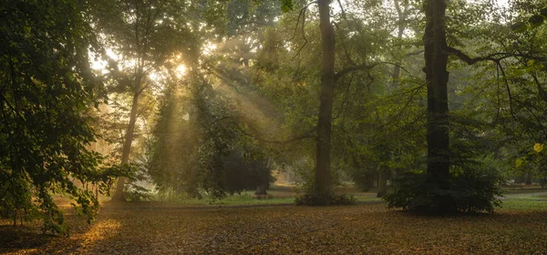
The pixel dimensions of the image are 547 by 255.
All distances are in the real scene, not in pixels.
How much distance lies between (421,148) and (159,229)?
32.7 ft

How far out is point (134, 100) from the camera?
21.7 meters

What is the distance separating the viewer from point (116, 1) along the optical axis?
19.8 meters

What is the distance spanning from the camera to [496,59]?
13906 mm

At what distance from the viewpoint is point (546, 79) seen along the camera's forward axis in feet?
47.6

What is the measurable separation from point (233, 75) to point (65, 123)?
25717 millimetres

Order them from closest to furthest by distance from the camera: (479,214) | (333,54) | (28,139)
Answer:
(28,139) → (479,214) → (333,54)

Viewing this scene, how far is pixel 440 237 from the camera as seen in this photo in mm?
9211

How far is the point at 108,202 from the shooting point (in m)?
22.2

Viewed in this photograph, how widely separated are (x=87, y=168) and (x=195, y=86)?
12.3 meters

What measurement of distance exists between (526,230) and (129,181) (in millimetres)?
19223

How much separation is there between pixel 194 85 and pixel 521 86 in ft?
45.2

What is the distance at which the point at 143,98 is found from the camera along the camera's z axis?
79.1 feet

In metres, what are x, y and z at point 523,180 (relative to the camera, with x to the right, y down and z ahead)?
(28.77, 6.08, 49.53)

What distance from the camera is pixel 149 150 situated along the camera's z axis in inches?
843

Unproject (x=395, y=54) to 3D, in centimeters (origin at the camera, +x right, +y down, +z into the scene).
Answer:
(613, -367, 2169)

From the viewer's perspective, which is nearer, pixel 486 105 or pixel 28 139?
pixel 28 139

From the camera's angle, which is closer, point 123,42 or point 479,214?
point 479,214

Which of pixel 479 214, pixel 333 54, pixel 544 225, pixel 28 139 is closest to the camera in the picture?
pixel 28 139

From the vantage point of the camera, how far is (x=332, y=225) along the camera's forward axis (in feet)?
38.1

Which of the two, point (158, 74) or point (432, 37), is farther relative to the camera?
point (158, 74)

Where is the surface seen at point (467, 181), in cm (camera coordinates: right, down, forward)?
(596, 166, 1326)

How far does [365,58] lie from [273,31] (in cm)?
455
